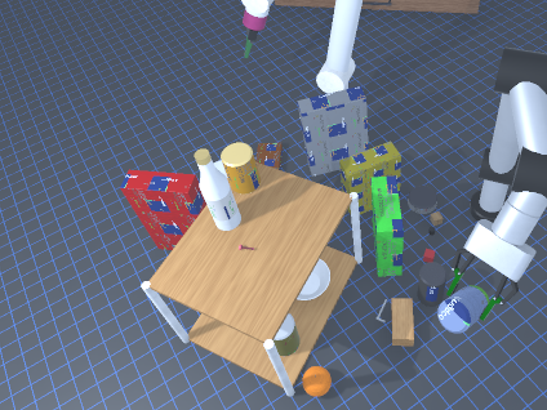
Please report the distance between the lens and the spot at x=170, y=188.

roughly 1.34 metres

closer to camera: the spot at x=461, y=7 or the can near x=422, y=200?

the can near x=422, y=200

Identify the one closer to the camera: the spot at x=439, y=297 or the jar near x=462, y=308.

the jar near x=462, y=308

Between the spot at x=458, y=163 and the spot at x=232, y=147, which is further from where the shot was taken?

the spot at x=458, y=163

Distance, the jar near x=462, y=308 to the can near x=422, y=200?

roughly 0.55 metres

